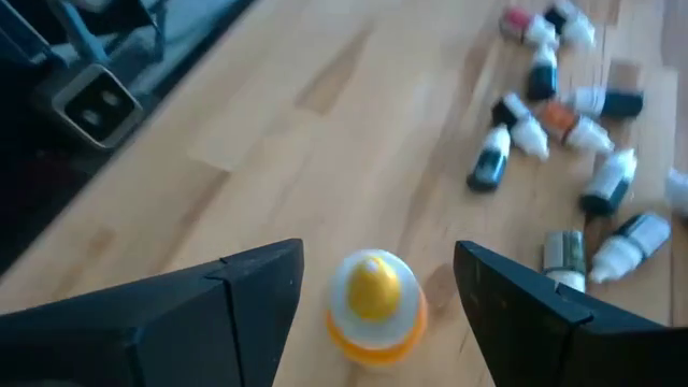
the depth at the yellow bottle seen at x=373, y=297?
about 10.1 centimeters
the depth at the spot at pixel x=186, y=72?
about 29.8 centimeters
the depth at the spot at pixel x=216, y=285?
about 6.1 centimeters
